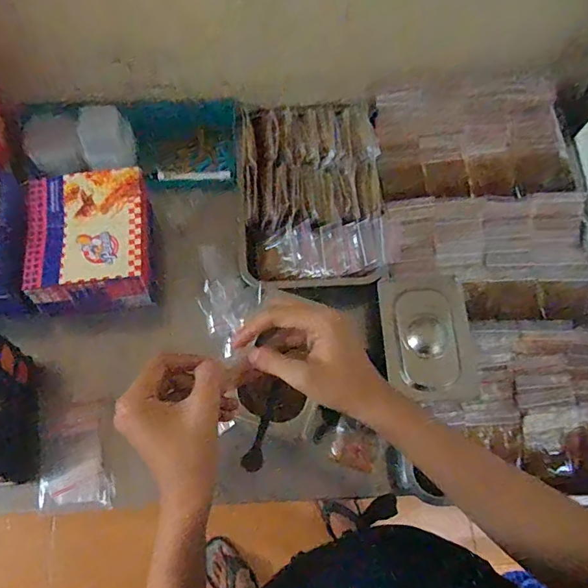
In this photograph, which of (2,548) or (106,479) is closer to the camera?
(106,479)

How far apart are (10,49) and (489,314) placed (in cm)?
76.4

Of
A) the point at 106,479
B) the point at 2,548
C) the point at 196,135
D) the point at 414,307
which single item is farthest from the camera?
the point at 2,548

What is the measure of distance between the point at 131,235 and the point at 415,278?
1.290 ft

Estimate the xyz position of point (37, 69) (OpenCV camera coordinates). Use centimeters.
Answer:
(-36.8, -31.9, 68.7)

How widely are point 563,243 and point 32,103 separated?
0.800 metres

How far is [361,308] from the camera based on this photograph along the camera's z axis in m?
0.670

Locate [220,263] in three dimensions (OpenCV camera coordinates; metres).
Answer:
(-0.110, -0.043, 0.699)

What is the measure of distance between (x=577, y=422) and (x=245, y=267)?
1.597ft

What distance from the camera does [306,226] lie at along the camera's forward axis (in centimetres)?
70.8

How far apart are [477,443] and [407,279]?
235mm

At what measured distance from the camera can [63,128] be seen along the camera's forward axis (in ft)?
2.405

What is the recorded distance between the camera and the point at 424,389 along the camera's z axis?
2.060 ft

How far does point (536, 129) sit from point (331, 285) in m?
0.417

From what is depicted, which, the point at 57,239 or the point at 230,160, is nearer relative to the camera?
the point at 57,239

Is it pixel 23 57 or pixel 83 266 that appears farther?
pixel 23 57

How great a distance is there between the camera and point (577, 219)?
74.1cm

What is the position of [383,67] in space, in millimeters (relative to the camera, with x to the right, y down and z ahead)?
(138, -355, 817)

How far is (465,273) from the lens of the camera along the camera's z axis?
2.332 feet

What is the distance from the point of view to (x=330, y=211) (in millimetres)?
716

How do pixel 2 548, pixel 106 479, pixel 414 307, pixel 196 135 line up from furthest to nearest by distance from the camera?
pixel 2 548 → pixel 196 135 → pixel 414 307 → pixel 106 479

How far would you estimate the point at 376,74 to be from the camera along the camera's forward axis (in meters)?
0.818

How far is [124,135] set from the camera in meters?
0.759
